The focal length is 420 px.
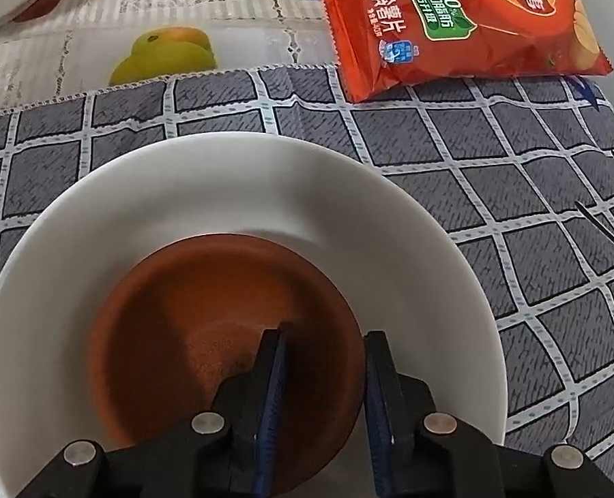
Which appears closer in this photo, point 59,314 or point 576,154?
point 59,314

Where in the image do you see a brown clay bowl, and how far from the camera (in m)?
[207, 339], 0.112 m

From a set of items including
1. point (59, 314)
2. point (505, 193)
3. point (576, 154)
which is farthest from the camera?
point (576, 154)

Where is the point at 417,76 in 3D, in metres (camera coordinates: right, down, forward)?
(0.052, -0.081, 0.181)

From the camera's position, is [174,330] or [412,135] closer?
[174,330]

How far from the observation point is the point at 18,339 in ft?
0.267

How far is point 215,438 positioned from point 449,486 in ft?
0.144

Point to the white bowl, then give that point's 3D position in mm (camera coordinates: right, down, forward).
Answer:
(241, 196), at (-18, -15, 116)

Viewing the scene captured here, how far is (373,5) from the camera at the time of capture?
17.0 centimetres

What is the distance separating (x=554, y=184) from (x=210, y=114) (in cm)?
17.7

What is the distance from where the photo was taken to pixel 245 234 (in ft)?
0.377

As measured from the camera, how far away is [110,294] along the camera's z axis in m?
0.103

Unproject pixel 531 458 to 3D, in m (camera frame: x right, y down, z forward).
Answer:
(0.045, 0.043, 0.069)

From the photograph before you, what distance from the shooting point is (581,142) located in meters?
0.212

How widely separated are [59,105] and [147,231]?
0.379ft

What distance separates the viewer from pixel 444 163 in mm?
190

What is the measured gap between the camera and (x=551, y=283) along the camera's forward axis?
16.1 centimetres

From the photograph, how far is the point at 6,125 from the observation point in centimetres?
16.0
